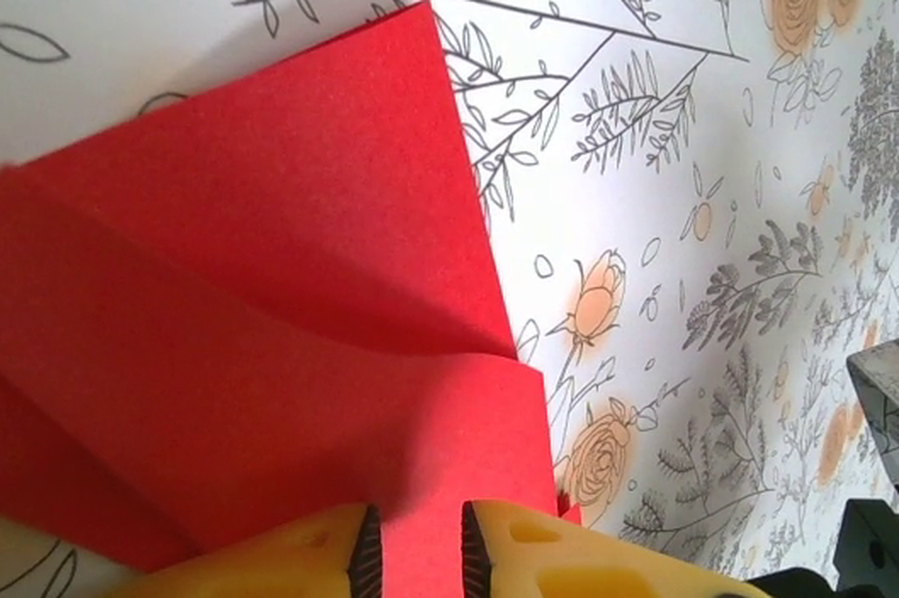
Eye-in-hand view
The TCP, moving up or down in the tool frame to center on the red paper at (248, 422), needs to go 24 millimetres up.
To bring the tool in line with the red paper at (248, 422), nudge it left.
